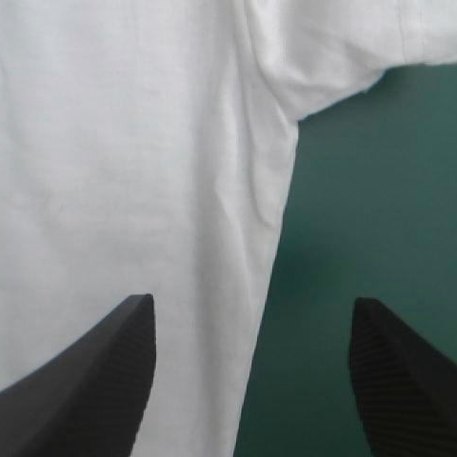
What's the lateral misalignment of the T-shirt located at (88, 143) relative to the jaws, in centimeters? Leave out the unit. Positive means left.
+6.4
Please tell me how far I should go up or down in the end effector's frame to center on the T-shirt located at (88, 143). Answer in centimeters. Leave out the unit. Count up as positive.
+3.1
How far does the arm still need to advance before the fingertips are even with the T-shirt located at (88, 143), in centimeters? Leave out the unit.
7.8
